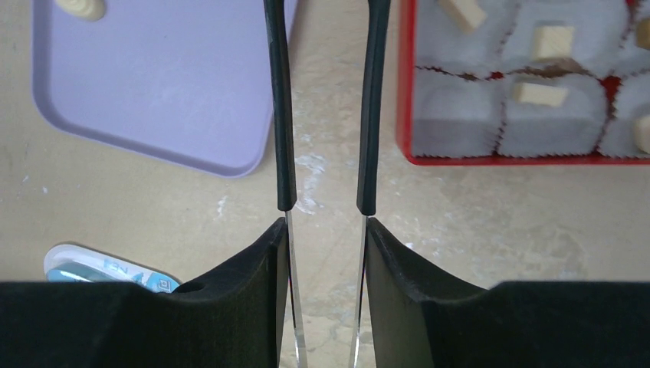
If the camera turned toward the lavender tray near [152, 76] and badly overshot, from which edge of the view would the lavender tray near [152, 76] leave, left or right? Answer: Right
Which half of the frame is the worse place to drop a tool that must not touch the part of the lavender tray near [152, 76], right or left? Answer: Left
